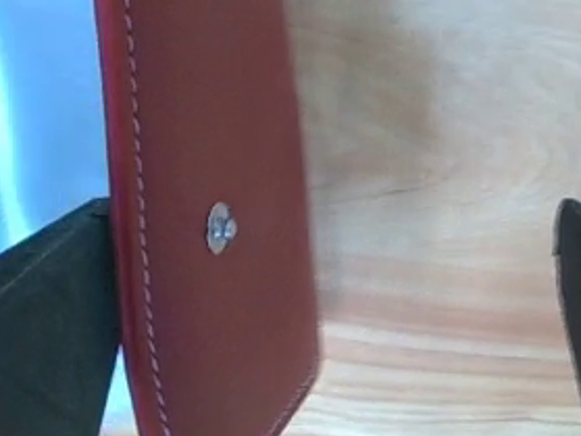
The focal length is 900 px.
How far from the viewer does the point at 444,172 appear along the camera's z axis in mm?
215

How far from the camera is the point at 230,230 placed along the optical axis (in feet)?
0.550

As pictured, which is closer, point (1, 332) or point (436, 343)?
point (1, 332)

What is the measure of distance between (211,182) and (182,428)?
0.136 feet

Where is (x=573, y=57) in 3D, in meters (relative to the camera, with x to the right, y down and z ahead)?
(0.068, -0.038, 0.206)

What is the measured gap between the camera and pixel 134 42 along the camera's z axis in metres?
0.132

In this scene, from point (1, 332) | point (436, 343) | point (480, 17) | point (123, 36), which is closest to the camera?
point (1, 332)

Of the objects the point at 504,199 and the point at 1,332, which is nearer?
the point at 1,332

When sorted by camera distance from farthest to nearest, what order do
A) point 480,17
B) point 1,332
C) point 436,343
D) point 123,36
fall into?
point 436,343 → point 480,17 → point 123,36 → point 1,332

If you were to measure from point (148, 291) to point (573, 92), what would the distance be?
0.122m

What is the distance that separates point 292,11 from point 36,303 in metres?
0.110

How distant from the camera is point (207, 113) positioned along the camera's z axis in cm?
15.6

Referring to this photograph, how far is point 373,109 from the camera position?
0.682 feet

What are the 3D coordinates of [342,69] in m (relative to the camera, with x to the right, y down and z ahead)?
(0.012, -0.034, 0.204)

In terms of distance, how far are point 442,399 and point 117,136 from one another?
14.0 cm

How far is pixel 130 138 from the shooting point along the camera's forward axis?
13.3 centimetres

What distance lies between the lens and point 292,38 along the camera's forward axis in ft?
0.657

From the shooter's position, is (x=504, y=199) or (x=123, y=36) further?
(x=504, y=199)

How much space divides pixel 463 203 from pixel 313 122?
43 millimetres

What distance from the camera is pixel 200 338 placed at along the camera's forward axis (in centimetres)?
15.4

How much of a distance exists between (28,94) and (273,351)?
0.250 ft

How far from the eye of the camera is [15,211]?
0.206 metres

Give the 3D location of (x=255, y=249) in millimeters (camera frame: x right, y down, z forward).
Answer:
(-7, 6, 179)
